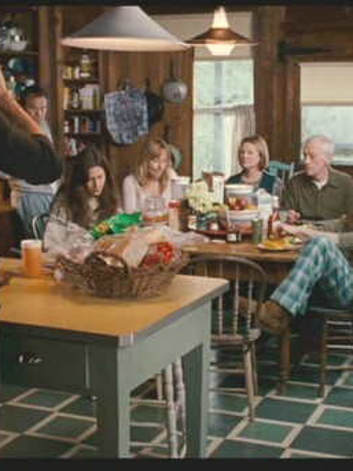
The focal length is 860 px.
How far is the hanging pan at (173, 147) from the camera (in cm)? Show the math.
Endpoints: (165, 125), (179, 168)
True size ≈ 38.7 cm
Size in the image = √((179 - 165)² + (168 - 125)²) = 45 px
Distance from the camera = focal length × true size / size in the image = 860 × 38.7 / 45 = 739.6 cm
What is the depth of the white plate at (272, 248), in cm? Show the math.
Endpoints: (256, 245), (292, 249)
True size ≈ 18.6 cm
Size in the image = √((292 - 256)² + (249 - 245)²) = 36 px
Distance from the camera = focal length × true size / size in the image = 860 × 18.6 / 36 = 444.3 cm
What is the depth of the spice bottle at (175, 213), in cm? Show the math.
Endpoints: (174, 199), (174, 230)
True size ≈ 17.4 cm
Size in the image = 230 - 199 = 31 px
Distance from the camera = focal length × true size / size in the image = 860 × 17.4 / 31 = 482.7 cm
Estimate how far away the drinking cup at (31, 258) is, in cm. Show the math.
Endpoints: (31, 239), (33, 278)
True size ≈ 13.7 cm
Size in the image = √((33 - 31)² + (278 - 239)²) = 39 px
Distance from the camera = focal length × true size / size in the image = 860 × 13.7 / 39 = 302.1 cm
